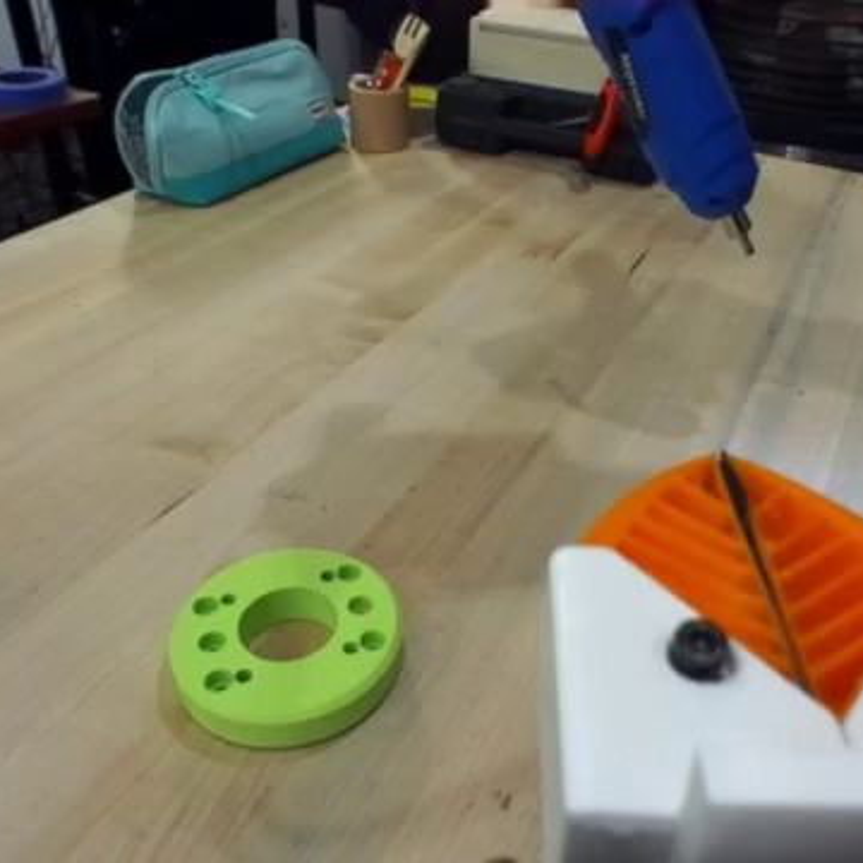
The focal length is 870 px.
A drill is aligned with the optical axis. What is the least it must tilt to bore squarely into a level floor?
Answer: 54 deg
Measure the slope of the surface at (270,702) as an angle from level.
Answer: 5 deg
